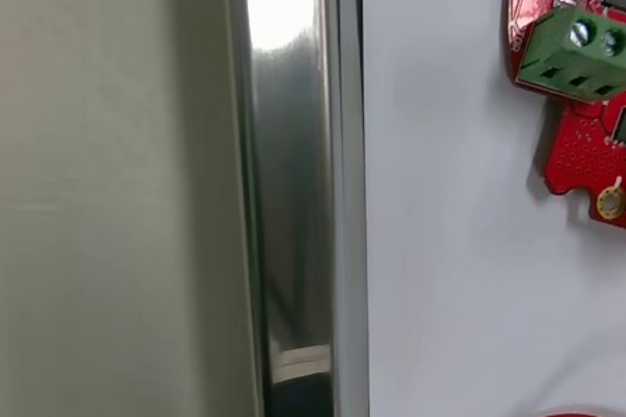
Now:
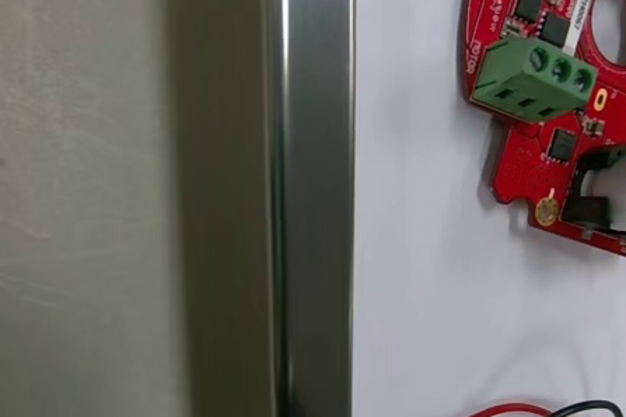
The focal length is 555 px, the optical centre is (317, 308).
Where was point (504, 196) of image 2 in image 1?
moved
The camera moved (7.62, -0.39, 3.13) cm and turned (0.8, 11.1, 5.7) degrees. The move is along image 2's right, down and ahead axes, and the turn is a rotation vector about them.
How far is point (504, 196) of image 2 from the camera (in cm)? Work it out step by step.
In image 1: it moved, so can't triangulate
Estimated depth ≈ 12.1 cm
